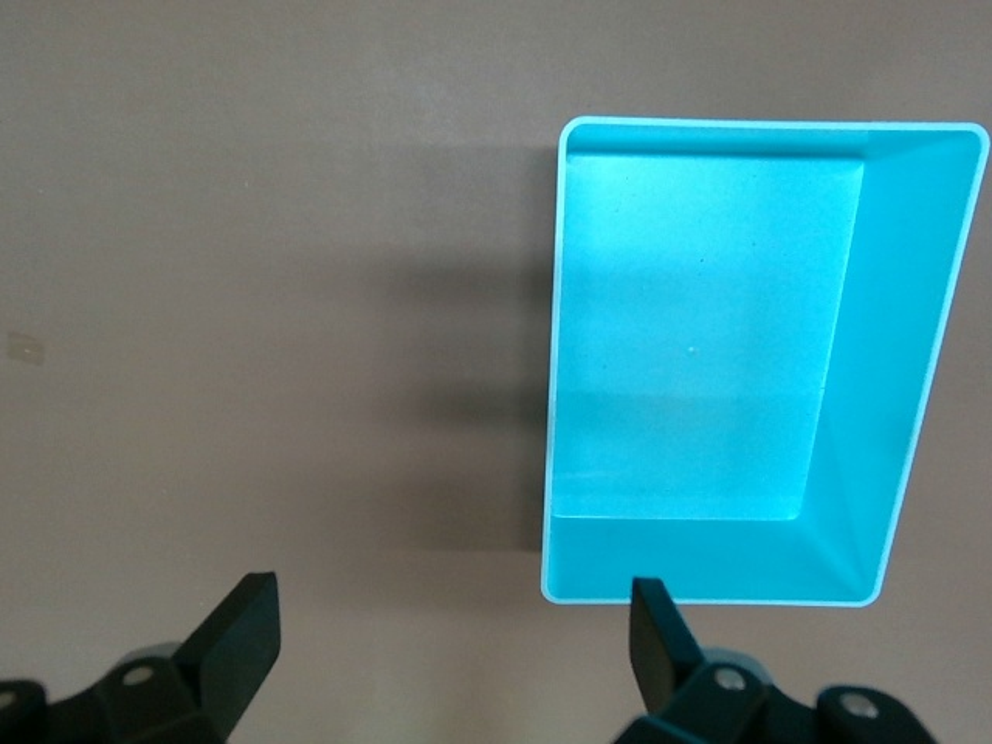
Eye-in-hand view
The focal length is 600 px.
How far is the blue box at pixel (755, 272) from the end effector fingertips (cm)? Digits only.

37.9

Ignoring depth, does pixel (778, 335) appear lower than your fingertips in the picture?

no

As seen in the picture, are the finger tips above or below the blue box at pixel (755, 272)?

below

